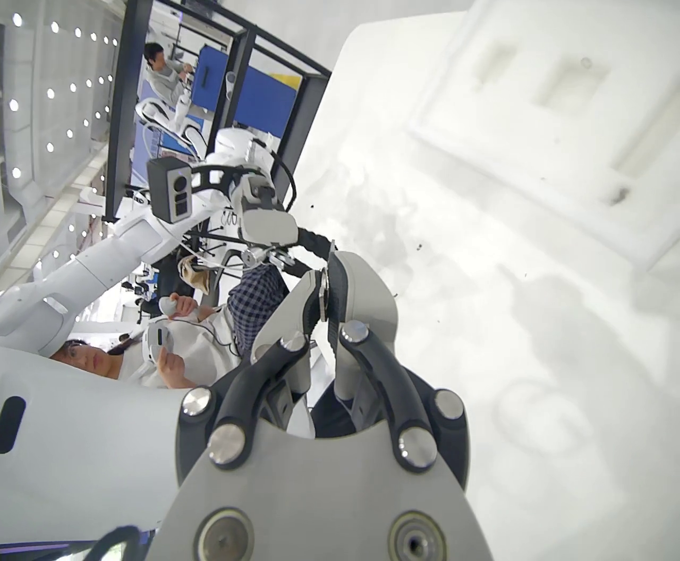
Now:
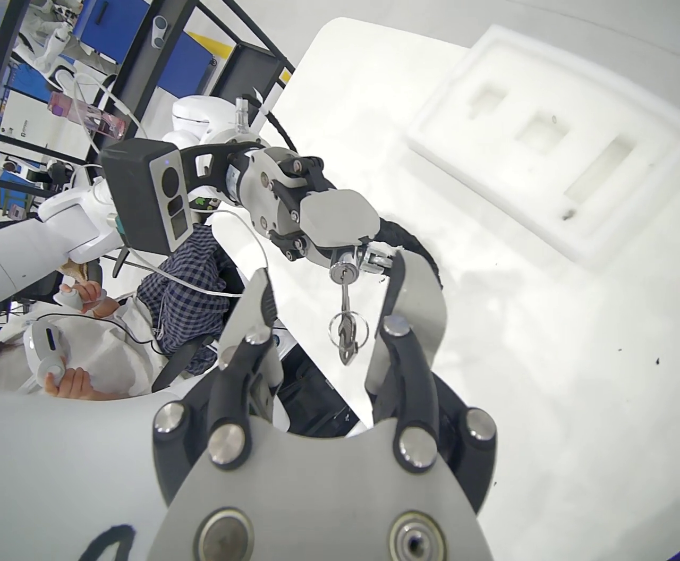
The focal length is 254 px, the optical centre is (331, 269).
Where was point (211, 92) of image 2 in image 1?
[285, 126]
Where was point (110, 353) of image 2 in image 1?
[200, 351]
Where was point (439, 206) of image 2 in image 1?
[452, 205]
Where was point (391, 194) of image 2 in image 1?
[403, 197]
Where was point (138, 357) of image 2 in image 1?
[220, 357]
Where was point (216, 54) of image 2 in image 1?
hidden
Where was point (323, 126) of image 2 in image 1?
[345, 138]
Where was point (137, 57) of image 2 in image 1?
[223, 108]
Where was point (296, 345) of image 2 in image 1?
hidden
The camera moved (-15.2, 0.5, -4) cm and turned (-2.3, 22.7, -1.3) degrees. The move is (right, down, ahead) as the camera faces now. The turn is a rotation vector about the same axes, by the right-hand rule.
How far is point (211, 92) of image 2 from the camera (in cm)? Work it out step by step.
In image 1: (285, 126)
Lens distortion: too large to triangulate
Depth ≈ 110.7 cm
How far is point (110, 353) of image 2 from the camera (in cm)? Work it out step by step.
In image 1: (200, 351)
Lens distortion: too large to triangulate
Depth ≈ 68.5 cm
